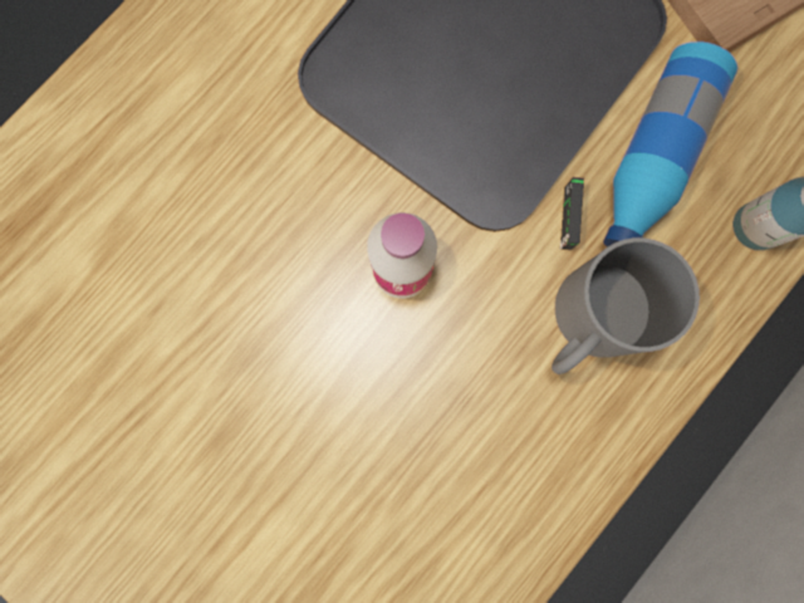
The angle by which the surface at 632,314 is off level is 0 degrees.
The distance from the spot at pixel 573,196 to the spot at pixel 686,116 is 11.0 cm.
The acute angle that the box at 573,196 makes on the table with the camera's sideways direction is 84 degrees.
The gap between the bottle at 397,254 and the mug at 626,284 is 11.1 cm.
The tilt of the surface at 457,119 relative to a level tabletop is 0 degrees.
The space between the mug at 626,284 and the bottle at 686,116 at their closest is 0.6 cm.
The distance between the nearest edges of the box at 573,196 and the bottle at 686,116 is 2.0 cm.
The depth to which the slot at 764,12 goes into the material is 0.5 cm.
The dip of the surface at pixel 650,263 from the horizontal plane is 90 degrees.
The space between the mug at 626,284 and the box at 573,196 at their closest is 1.6 cm.
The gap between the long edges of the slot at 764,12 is 0.9 cm.
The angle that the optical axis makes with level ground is 82 degrees.
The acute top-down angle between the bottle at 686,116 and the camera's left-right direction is 64 degrees.
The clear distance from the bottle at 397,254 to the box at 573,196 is 11.5 cm.
